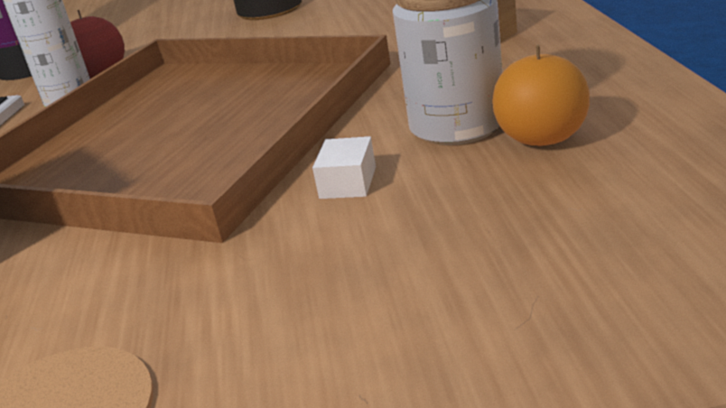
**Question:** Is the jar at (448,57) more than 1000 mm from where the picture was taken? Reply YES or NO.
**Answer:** NO

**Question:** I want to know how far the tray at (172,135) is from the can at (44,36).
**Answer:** 192 mm

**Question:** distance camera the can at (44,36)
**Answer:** 788 mm

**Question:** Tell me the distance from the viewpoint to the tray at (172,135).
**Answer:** 714 mm

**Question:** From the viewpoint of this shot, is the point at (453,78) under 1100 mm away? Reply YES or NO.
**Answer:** YES

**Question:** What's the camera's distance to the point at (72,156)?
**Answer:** 710 mm

